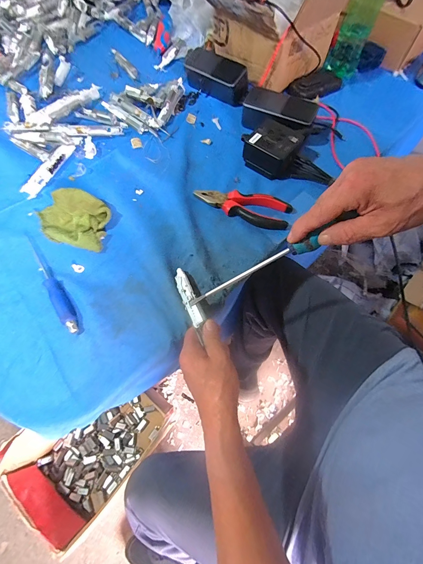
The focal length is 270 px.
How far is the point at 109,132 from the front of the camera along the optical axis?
511 mm

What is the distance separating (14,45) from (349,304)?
3.063ft

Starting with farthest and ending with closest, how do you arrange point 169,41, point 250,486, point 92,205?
point 169,41, point 92,205, point 250,486

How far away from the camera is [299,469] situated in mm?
387

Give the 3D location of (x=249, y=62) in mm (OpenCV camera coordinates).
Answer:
(77, -450, 550)

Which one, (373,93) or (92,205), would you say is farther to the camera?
(373,93)

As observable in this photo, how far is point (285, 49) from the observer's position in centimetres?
48.6

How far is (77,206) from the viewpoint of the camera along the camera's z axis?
41.9cm

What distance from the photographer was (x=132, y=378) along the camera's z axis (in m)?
0.35

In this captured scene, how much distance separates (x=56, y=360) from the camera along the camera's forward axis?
1.148ft

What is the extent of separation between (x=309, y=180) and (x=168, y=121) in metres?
0.30

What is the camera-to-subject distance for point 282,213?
1.451 feet

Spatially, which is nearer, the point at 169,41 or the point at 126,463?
the point at 169,41

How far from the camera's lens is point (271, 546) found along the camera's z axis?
9.52 inches

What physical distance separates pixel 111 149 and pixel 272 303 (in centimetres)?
44.4

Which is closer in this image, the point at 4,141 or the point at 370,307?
the point at 4,141

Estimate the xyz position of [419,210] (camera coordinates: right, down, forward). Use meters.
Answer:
(0.175, -0.060, 0.226)

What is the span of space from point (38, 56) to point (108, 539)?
126.0 cm

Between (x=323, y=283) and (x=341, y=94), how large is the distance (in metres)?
0.41

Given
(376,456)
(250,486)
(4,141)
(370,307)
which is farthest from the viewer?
(370,307)

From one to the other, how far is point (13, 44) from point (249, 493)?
981 millimetres

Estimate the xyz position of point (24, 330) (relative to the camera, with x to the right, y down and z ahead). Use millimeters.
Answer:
(-257, 67, 368)

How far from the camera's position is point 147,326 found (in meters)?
0.37
